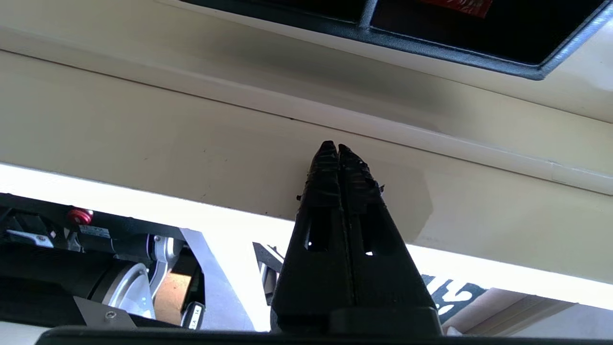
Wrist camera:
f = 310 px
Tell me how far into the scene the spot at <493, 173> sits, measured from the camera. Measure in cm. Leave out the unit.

16.5

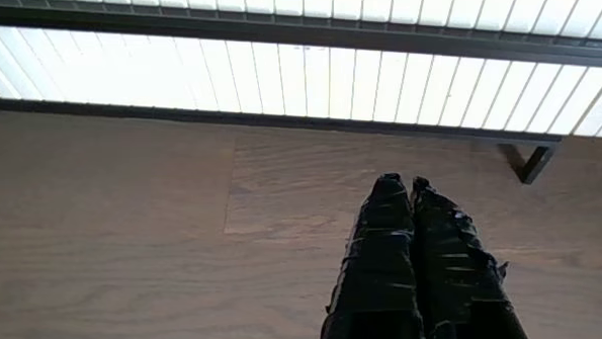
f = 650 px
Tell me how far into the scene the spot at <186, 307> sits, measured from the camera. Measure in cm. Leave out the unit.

68.9

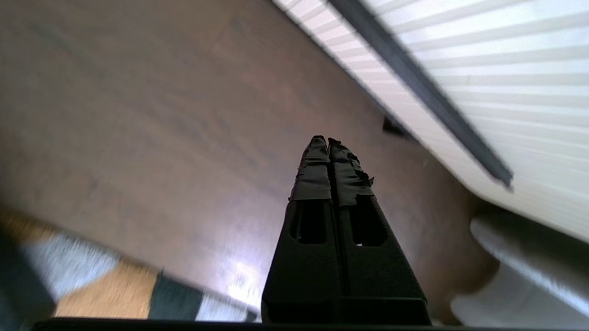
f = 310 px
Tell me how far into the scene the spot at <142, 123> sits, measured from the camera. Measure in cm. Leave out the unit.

47.3

